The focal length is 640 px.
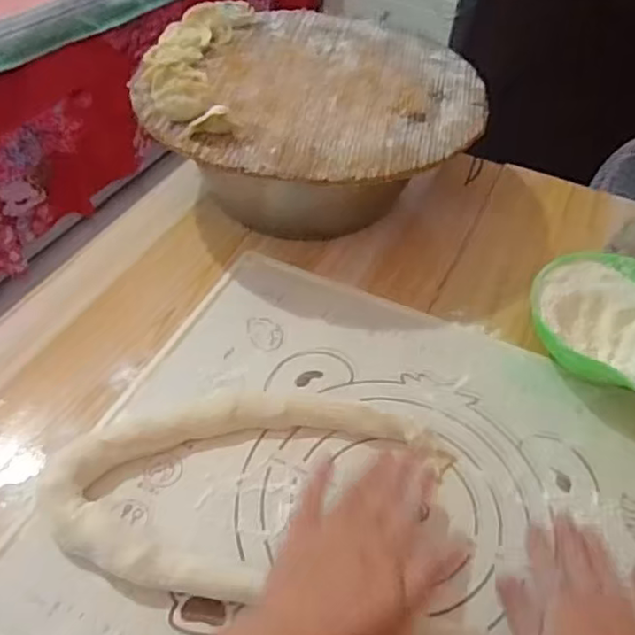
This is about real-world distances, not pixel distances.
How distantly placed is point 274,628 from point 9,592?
195 millimetres

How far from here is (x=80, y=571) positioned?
430 mm

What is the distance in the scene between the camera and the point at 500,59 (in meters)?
1.11

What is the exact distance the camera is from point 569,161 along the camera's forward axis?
1.11 m

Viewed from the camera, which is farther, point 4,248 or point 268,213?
point 4,248

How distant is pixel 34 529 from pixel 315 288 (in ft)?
1.06

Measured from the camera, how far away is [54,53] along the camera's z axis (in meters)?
1.20

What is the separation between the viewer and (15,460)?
1.588ft

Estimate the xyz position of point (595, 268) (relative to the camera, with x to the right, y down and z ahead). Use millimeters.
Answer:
(263, -46, 605)

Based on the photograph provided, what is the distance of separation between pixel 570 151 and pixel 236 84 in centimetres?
69.1

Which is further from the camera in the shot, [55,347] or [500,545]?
[55,347]

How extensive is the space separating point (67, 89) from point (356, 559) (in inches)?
46.28

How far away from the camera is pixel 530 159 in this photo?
1145 mm

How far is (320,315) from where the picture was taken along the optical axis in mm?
610

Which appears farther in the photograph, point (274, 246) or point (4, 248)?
point (4, 248)

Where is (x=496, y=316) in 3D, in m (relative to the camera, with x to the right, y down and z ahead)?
(0.176, -0.001, 0.628)

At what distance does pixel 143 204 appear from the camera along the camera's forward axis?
2.354ft

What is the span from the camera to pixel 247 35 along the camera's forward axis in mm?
743

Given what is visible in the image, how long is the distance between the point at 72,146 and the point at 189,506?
1.04 meters

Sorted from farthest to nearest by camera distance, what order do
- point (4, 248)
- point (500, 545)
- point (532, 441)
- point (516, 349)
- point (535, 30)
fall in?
1. point (4, 248)
2. point (535, 30)
3. point (516, 349)
4. point (532, 441)
5. point (500, 545)

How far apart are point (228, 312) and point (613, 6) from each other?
0.82m

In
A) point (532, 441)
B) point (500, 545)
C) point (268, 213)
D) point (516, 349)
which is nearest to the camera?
point (500, 545)

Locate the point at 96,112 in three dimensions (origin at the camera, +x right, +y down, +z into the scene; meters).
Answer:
(-0.462, -0.429, 1.319)
